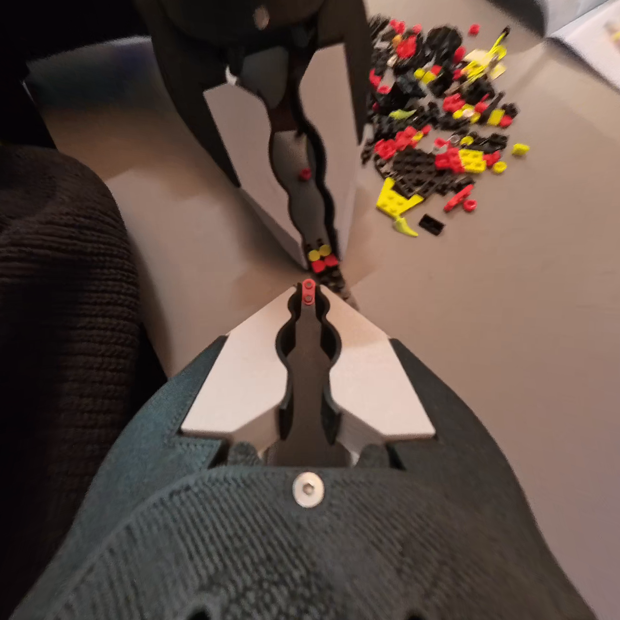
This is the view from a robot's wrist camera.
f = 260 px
Given the spot at pixel (614, 614) and the spot at pixel (17, 95), return the one closer to the camera.
Answer: The spot at pixel (614, 614)
The spot at pixel (465, 118): more than 9 centimetres from the lens or not?
Answer: Yes
Give me the range from the camera to the spot at pixel (458, 122). No need to be exact.
Answer: 20 centimetres
Is the spot at pixel (82, 384) in front of the spot at pixel (140, 236), as seen from the camera?
Answer: Yes
How much distance separates the camera from the spot at pixel (574, 110)? No need to be exact.
Answer: 21 centimetres
How far is the spot at pixel (458, 122) away from the spot at pixel (614, 614)? No need to be exact.
Answer: 30 centimetres
